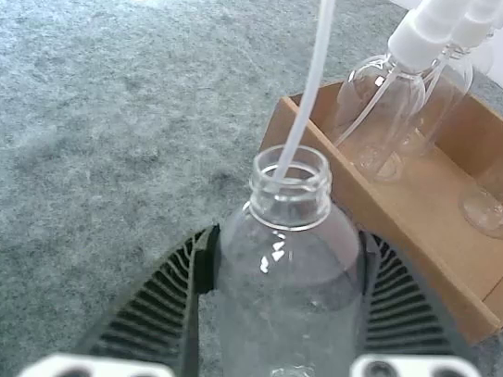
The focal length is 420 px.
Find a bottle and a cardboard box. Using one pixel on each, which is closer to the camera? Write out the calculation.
Bottle: pixel (290, 257), depth ~ 11.1 cm
Cardboard box: pixel (487, 279), depth ~ 26.7 cm
Depths: 11.1 < 26.7
Closer: bottle
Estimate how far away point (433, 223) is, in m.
0.286
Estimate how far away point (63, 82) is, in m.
0.272
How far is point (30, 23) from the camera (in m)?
0.302
